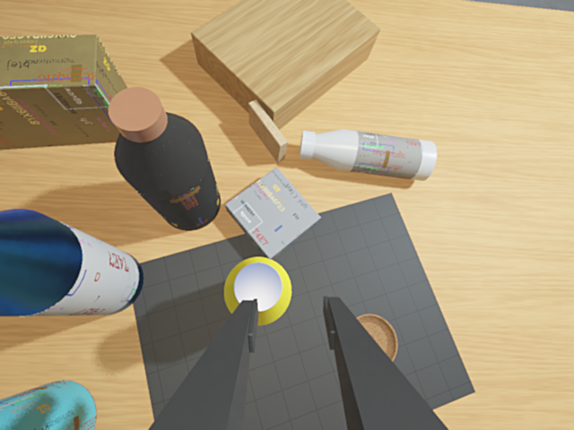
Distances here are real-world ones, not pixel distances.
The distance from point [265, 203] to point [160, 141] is 14 cm.
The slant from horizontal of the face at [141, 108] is 0 deg.
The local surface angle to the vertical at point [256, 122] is 1 deg.
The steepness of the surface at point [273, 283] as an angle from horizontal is 0 deg.
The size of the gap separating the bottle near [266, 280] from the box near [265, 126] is 12 cm.
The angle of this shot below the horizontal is 72 deg.
